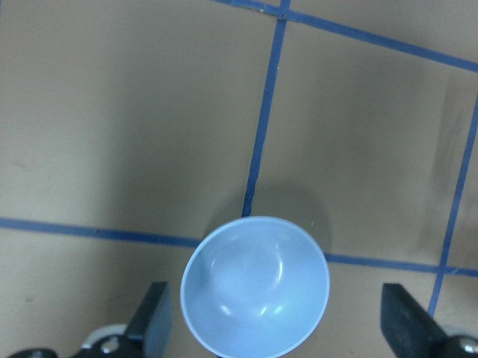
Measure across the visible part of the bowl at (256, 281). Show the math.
True size ≈ 13.5 cm
Opposite edges: (181, 287), (328, 287)
Apparent size = 328 - 181 = 147 px
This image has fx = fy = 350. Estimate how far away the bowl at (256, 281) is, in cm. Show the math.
Depth = focal length * true size / apparent size = 350 * 13.5 / 147 = 32.1 cm
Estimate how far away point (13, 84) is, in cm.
29.6
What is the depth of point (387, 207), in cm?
38.2
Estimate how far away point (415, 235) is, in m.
0.394
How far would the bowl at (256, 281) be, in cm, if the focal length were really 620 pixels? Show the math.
Depth = focal length * true size / apparent size = 620 * 13.5 / 147 = 56.9 cm
